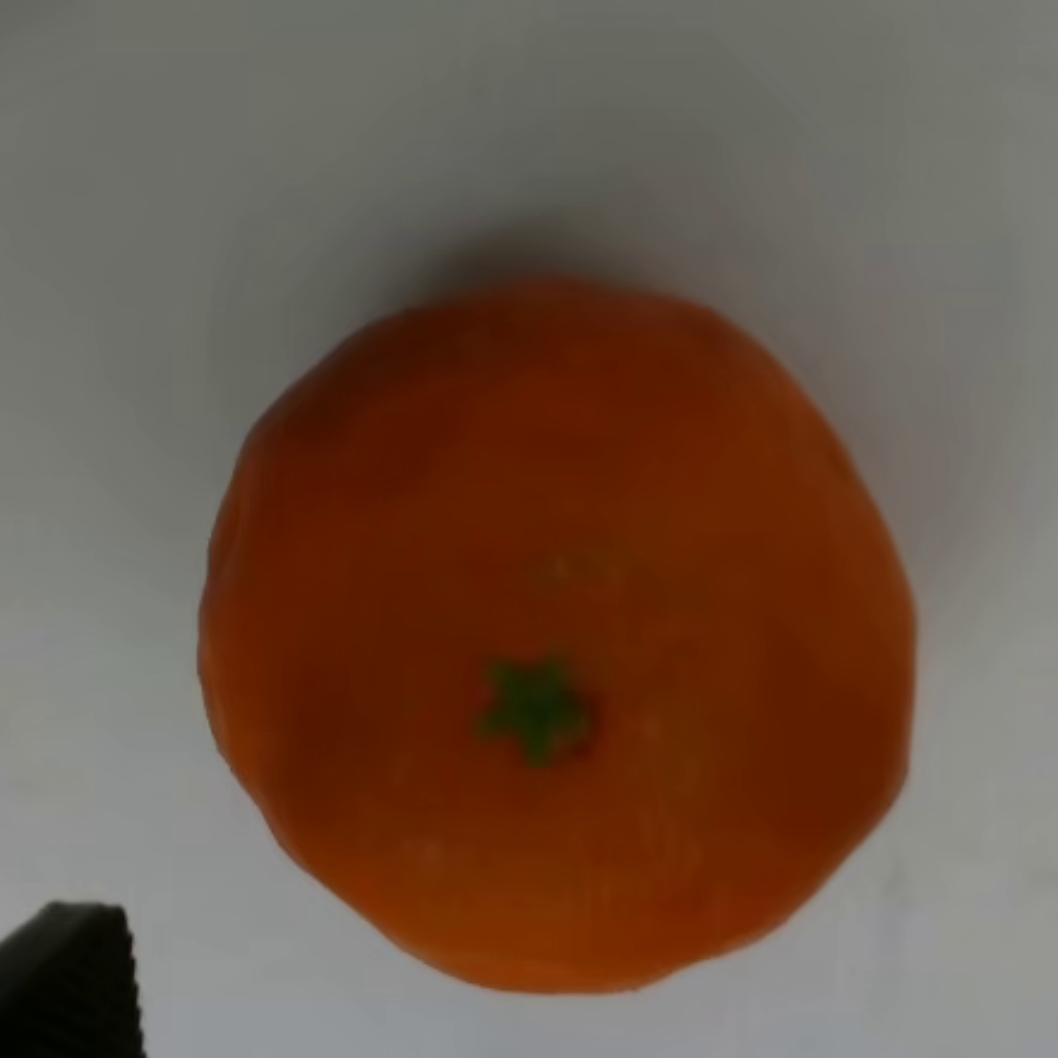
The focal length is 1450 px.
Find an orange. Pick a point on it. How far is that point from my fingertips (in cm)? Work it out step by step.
Where the fingertips would meet: pixel (607, 940), depth ≈ 12.4 cm
Orange: pixel (557, 629), depth ≈ 12.8 cm
Ahead = object depth - fingertip depth = 12.8 - 12.4 = 0.4 cm
Right of the fingertips ≈ -0.4 cm
Down from the fingertips ≈ -2.6 cm
Total distance = √(ahead² + right² + down²) = √(0.4² + (-0.4)² + (-2.6)²) = 2.7 cm
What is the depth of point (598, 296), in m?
0.14
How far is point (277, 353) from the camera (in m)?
0.18
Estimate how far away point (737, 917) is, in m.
0.14
